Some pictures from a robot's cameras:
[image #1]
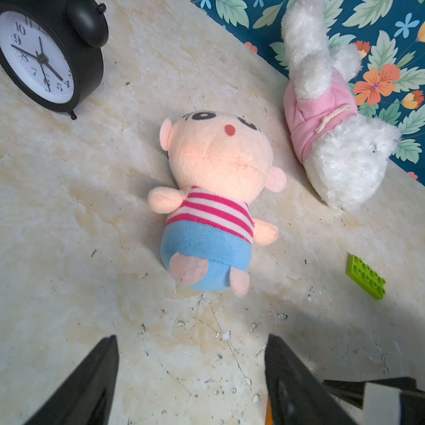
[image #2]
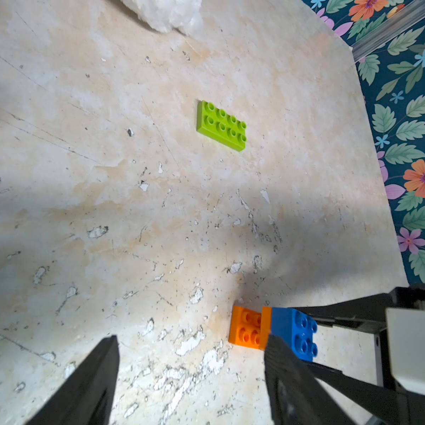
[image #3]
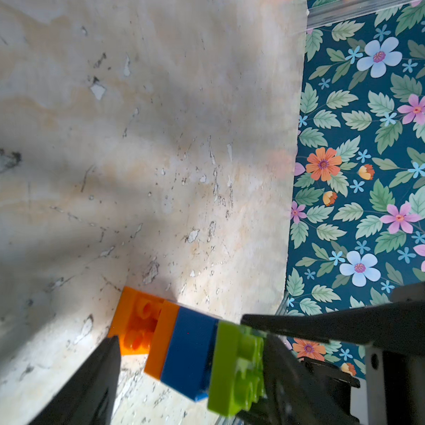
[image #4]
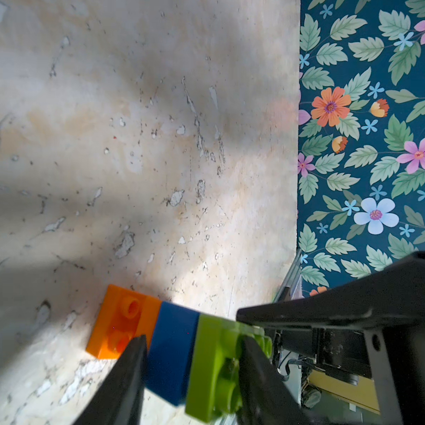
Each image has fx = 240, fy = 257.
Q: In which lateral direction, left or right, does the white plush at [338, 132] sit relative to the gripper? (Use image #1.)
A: right
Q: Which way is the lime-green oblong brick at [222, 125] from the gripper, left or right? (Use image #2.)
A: right
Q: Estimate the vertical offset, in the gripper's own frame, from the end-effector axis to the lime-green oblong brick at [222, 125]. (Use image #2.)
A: up 52 mm
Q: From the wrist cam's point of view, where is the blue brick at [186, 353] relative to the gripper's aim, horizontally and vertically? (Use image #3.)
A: left 4 mm, then down 9 mm
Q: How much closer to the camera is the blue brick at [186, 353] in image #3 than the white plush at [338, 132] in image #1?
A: 213 mm
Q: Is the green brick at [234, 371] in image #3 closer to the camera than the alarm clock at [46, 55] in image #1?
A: yes
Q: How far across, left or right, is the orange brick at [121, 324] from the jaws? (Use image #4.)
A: left 35 mm
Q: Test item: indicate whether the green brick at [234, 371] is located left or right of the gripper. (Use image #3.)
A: right
